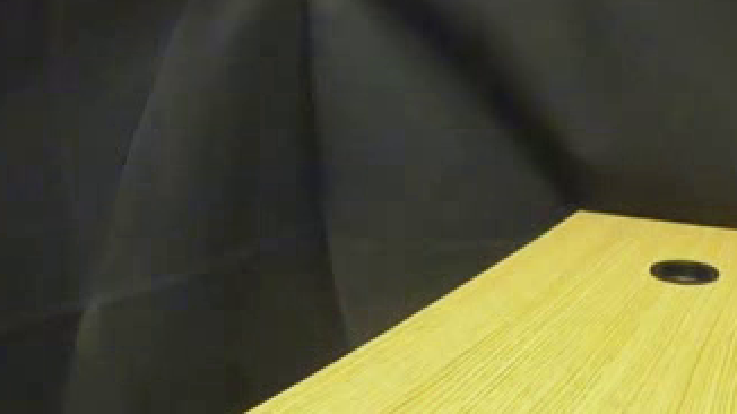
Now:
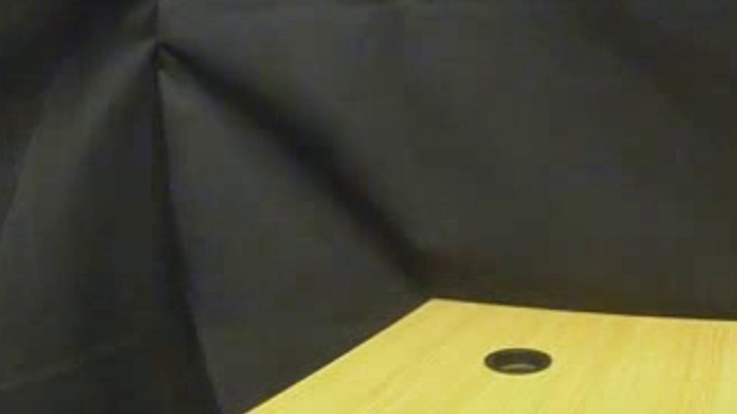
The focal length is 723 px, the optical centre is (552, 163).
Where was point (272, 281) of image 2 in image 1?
[416, 191]
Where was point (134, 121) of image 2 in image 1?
[280, 17]
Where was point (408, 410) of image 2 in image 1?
[583, 318]
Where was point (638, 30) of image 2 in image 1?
out of view
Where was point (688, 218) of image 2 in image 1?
out of view
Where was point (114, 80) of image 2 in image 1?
out of view
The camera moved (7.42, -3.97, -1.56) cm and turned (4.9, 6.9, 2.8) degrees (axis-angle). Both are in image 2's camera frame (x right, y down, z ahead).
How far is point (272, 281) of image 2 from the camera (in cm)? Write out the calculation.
Match in image 1: (416, 191)
Lens distortion: too large to triangulate
Depth by eye ≈ 71.6 cm
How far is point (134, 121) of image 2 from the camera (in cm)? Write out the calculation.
Match in image 1: (280, 17)
Lens distortion: too large to triangulate
Depth by eye ≈ 62.9 cm
